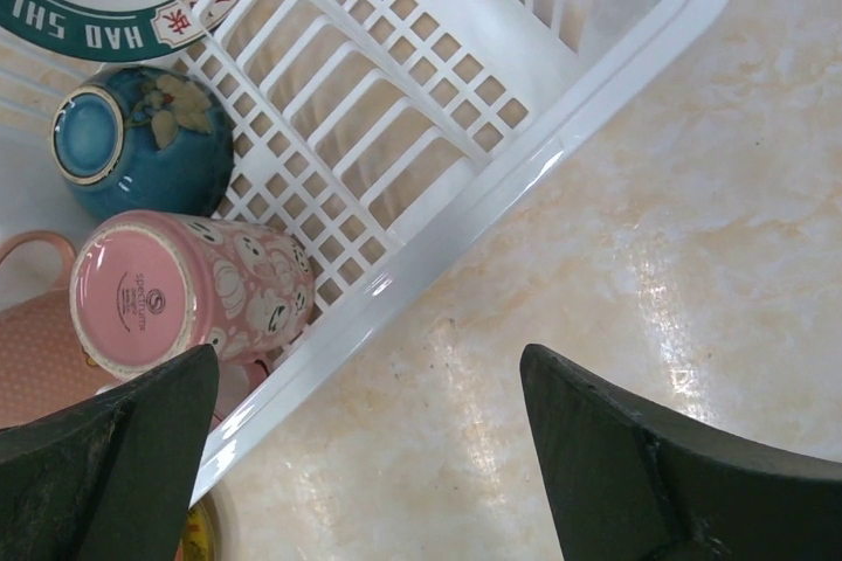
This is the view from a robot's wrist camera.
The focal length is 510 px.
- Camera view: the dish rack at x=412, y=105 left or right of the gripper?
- Right, no doubt.
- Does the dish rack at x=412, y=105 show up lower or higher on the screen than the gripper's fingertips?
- The dish rack at x=412, y=105 is higher in the image.
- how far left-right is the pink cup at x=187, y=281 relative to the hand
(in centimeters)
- My estimate is 8.5 centimeters to the left.
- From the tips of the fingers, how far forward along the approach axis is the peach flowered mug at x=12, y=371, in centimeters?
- Estimated 5.9 centimeters.
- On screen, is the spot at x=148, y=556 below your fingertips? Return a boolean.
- True.
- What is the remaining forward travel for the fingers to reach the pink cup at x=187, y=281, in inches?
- Estimated 2.7 inches.
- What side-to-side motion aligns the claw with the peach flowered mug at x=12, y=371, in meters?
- Roughly 0.197 meters to the left for the peach flowered mug at x=12, y=371.
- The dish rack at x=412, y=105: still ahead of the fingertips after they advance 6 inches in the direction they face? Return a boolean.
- True
